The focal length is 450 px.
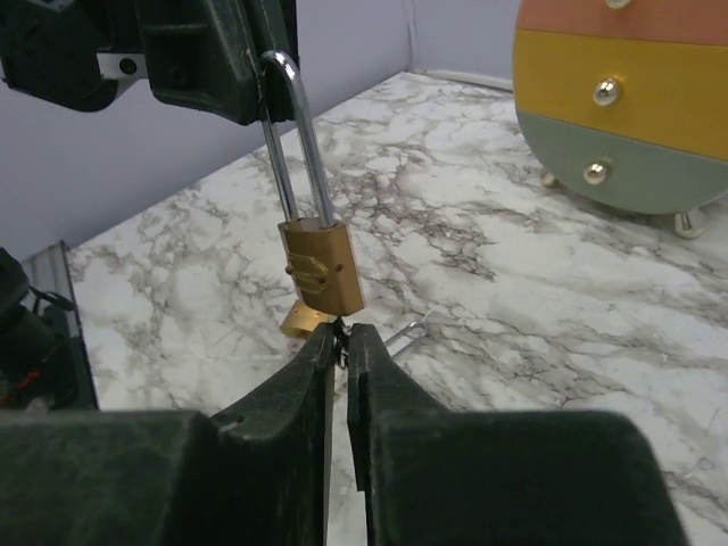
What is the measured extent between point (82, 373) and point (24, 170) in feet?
1.251

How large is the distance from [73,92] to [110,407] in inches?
12.24

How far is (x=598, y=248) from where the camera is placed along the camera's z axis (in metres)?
0.430

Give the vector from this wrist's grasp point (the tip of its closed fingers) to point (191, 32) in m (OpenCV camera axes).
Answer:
(-0.050, -0.097, -0.005)

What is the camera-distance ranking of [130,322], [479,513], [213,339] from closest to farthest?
[479,513] < [213,339] < [130,322]

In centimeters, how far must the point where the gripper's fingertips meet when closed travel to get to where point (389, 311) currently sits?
29.3

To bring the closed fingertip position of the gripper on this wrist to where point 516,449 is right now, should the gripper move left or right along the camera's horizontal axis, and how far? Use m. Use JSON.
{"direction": "right", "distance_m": 0.018}

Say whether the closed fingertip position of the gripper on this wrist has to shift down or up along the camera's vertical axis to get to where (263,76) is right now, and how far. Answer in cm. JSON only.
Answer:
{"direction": "up", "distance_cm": 7.1}

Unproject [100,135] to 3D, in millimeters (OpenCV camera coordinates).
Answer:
(-419, -220, 700)

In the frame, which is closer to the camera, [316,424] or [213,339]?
[316,424]

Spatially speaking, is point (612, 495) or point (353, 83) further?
point (353, 83)

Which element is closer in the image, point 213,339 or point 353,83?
point 213,339

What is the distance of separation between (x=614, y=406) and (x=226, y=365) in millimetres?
340

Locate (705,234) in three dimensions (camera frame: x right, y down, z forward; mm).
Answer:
(314, -37, 409)

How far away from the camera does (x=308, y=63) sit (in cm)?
82.9

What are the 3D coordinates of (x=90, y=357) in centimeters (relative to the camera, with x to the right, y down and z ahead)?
(-31.4, 9.4, 50.5)

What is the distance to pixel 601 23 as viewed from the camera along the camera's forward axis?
1.154 ft

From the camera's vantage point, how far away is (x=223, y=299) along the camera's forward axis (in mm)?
520

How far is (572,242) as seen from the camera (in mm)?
445

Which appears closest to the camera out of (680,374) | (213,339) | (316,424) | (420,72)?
(316,424)

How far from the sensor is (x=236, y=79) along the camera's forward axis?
11.6cm

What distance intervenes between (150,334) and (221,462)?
0.531 m

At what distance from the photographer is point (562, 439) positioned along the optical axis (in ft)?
0.109

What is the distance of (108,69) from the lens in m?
0.171

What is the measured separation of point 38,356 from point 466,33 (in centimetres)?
80.1

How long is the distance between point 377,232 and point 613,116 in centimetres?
26.8

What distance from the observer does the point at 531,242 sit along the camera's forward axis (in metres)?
0.459
